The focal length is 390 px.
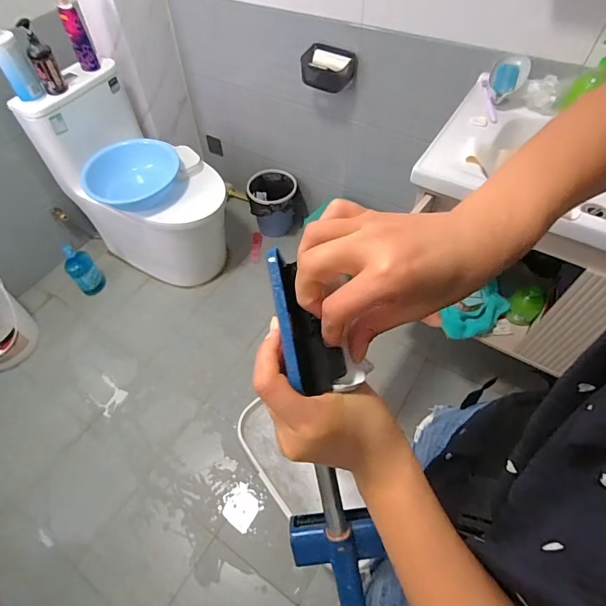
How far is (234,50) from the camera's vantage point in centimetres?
137.4

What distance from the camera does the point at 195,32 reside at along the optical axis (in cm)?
135.2

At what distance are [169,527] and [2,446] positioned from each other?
0.625 meters

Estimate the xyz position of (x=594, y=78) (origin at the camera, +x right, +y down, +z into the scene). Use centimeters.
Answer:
(63.1, -48.9, 90.0)

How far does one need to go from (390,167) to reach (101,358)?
124.4 cm

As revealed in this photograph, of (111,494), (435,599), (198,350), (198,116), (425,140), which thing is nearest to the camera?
(435,599)

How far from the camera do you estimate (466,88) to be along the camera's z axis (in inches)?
44.64

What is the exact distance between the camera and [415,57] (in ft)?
3.659

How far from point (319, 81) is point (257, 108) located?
426 mm

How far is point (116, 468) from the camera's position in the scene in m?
1.197

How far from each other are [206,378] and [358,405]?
1.151m

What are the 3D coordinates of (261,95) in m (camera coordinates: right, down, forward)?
(-0.164, -0.799, 1.498)

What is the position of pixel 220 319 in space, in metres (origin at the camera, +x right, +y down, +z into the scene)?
(-0.322, 0.063, 1.500)

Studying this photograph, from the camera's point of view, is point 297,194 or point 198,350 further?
point 297,194

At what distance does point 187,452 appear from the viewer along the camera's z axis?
4.011 ft

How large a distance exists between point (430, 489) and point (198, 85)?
5.519 feet

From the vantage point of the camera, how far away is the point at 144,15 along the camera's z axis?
4.227ft

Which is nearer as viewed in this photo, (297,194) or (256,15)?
(256,15)

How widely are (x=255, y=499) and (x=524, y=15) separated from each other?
143.4 cm

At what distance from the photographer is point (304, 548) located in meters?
0.496

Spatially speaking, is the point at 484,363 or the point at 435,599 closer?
the point at 435,599

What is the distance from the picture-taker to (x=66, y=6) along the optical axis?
1101 millimetres

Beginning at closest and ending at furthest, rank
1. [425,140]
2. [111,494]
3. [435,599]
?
[435,599] → [111,494] → [425,140]
